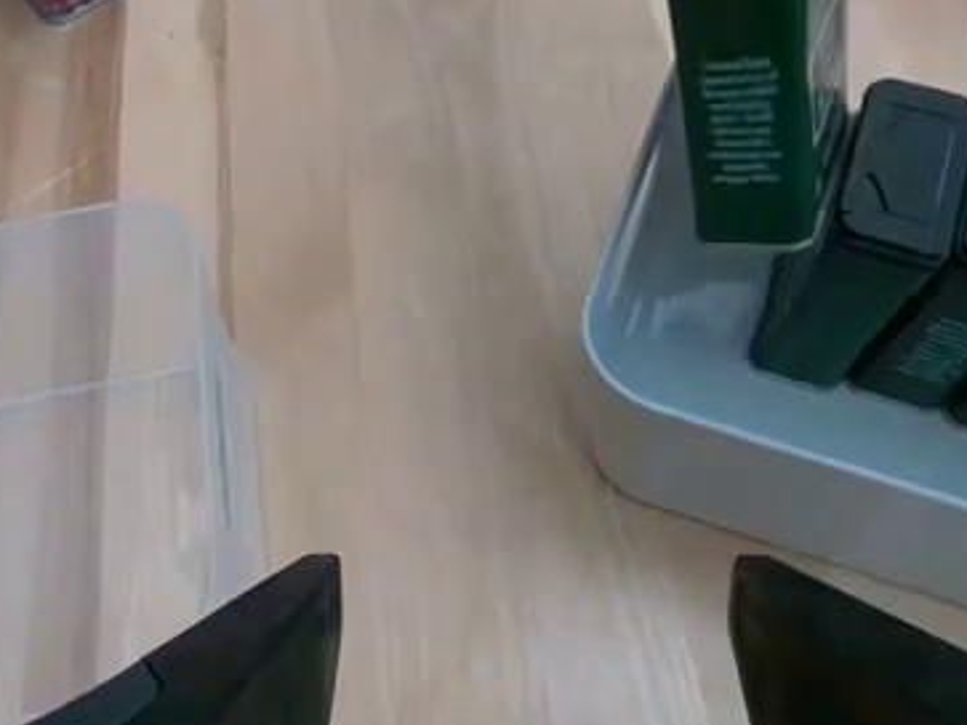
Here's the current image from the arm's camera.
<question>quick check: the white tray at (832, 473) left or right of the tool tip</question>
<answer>right</answer>
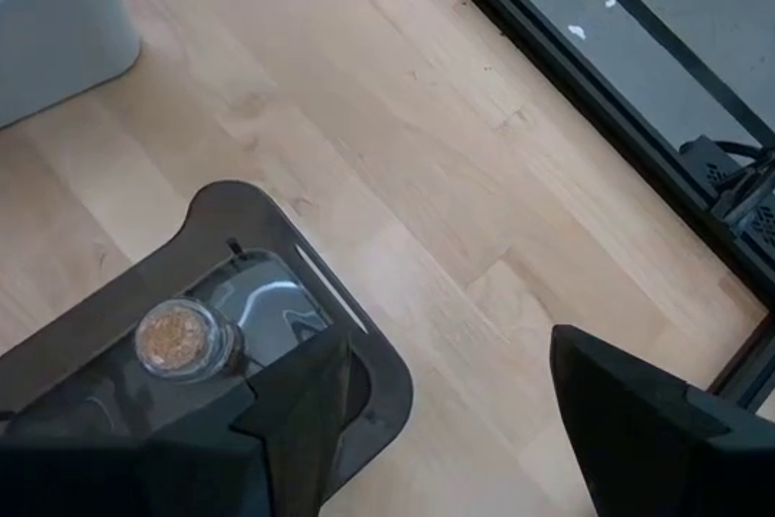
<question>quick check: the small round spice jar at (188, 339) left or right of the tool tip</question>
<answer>left</answer>
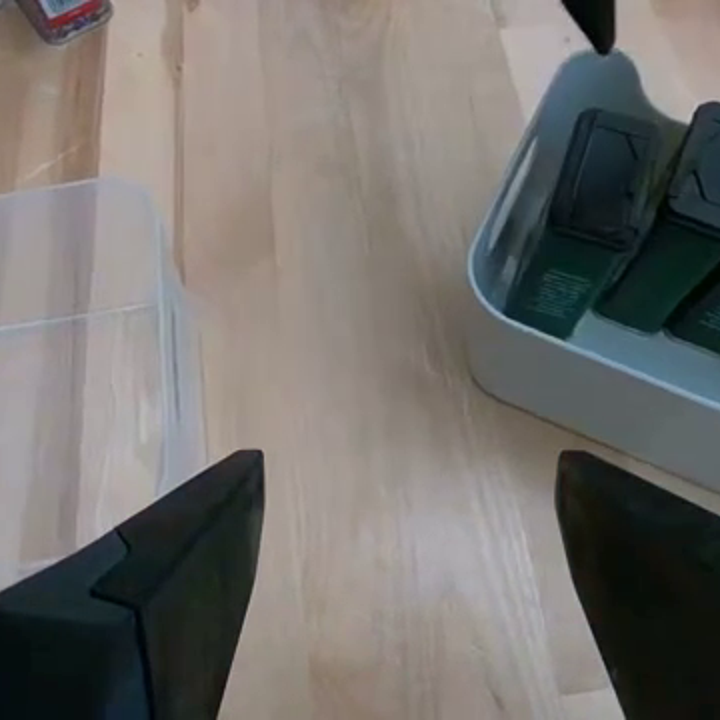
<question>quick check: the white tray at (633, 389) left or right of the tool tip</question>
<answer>right</answer>
